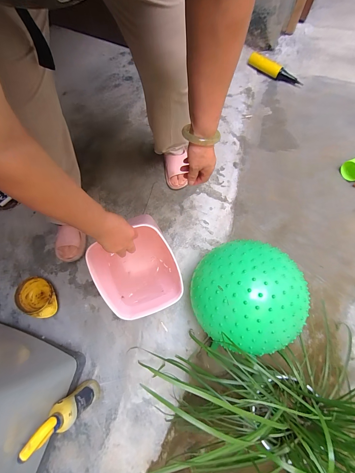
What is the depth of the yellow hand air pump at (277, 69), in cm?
110.1
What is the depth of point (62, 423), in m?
0.565
